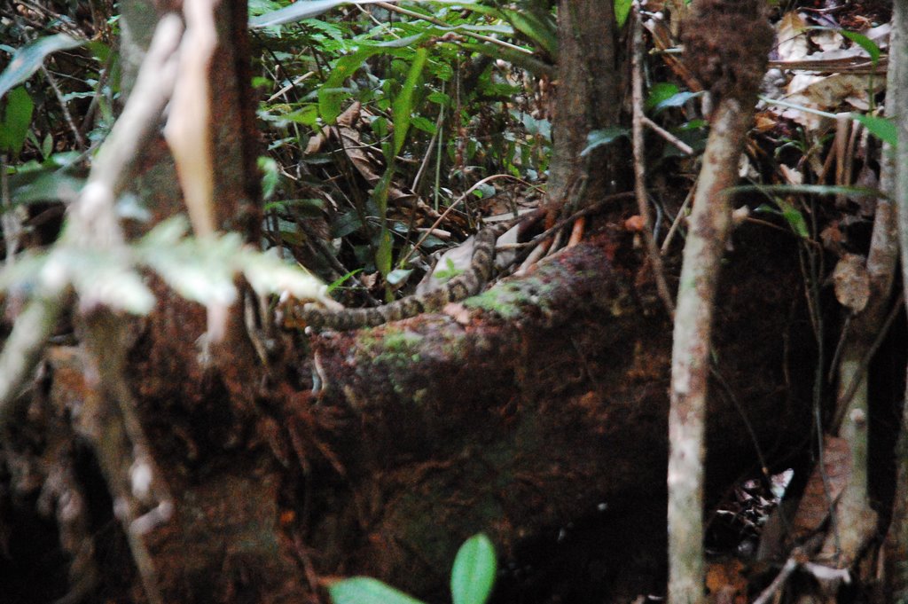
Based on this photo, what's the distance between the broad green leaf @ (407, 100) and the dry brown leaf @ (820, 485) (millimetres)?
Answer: I'd say 601 mm.
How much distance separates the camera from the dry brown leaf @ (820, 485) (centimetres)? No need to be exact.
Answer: Roughly 98 cm from the viewpoint.
